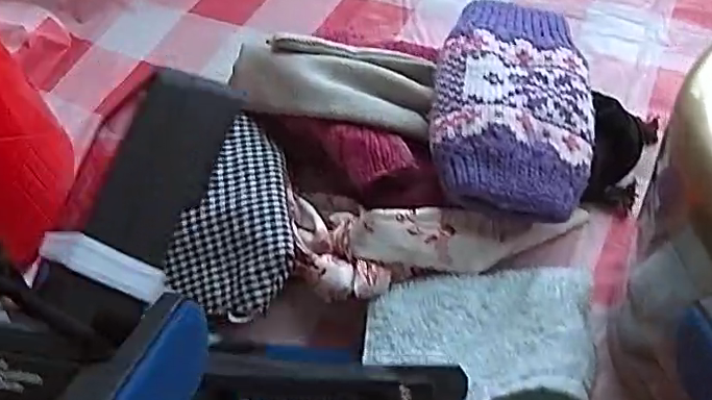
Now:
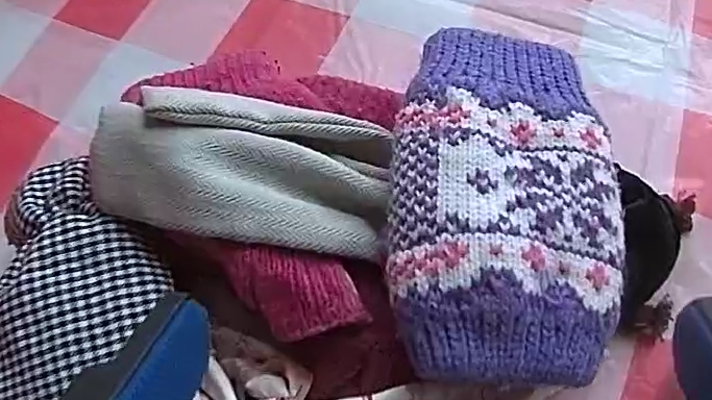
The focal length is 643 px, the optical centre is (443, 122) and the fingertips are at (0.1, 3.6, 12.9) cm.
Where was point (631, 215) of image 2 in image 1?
[601, 115]
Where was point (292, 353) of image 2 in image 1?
[361, 199]
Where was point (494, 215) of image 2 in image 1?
[499, 96]
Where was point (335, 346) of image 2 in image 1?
[392, 197]
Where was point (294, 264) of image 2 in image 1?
[369, 133]
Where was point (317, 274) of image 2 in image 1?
[384, 139]
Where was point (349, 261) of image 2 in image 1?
[406, 136]
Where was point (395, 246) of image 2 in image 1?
[435, 116]
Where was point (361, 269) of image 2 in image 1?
[414, 142]
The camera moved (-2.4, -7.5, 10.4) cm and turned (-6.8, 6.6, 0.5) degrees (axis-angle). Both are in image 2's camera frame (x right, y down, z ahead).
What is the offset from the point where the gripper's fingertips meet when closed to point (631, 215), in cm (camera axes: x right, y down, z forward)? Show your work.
Match in image 1: (601, 115)
Lens distortion: small
Without the rotation = (601, 115) rotated by (6.8, -6.6, -0.5) degrees = (525, 38)
Shift in y = 38 - 215 = -177 px
Pixels from centre = 38 - 122 = -84 px
Depth = (focal length * move down - pixels from centre * move ahead) / shift = (643 * (-7.5) - (-84) * 10.4) / (-177) = (-4822.5 - (-873.6)) / (-177) = -3948.9 / (-177) = 22.3 cm
Right of the camera: about 6.8 cm
Down from the camera: about 3.3 cm
From the fingertips = (right, down, depth) - fingertips = (6.8, 3.3, 22.3) - (0.1, 3.6, 12.9) = (6.7, -0.3, 9.4) cm
If I closed now, would that point be between the fingertips? no
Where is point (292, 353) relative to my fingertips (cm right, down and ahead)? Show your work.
Match in image 1: (361, 199)
Lens distortion: noticeable, but triangulation still works here
Without the rotation = (361, 199) rotated by (6.8, -6.6, -0.5) degrees = (285, 124)
Shift in y = 124 - 353 = -229 px
Pixels from centre = 124 - 122 = 2 px
Depth = (focal length * move down - pixels from centre * move ahead) / shift = (643 * (-7.5) - 2 * 10.4) / (-229) = (-4822.5 - 20.8) / (-229) = -4843.3 / (-229) = 21.1 cm
Right of the camera: about -5.3 cm
Down from the camera: about 8.1 cm
From the fingertips = (right, down, depth) - fingertips = (-5.3, 8.1, 21.1) - (0.1, 3.6, 12.9) = (-5.4, 4.5, 8.2) cm
If I closed now, would that point be between the fingertips? no
